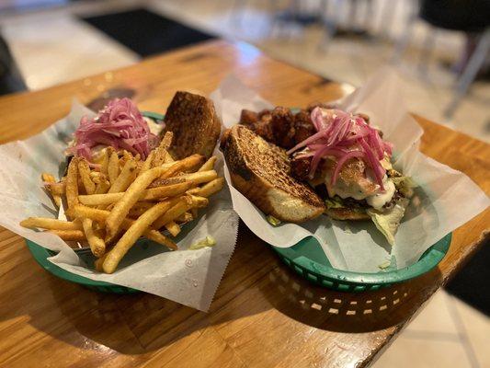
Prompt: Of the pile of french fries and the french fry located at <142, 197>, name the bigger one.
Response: pile of french fries

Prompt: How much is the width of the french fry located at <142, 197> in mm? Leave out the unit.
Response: 8

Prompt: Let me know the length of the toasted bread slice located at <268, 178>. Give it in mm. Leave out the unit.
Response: 116

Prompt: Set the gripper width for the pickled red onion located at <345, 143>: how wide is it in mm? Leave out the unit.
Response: 85

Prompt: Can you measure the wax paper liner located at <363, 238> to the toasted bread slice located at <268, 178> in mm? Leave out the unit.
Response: 114

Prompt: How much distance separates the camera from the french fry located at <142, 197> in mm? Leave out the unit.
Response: 498

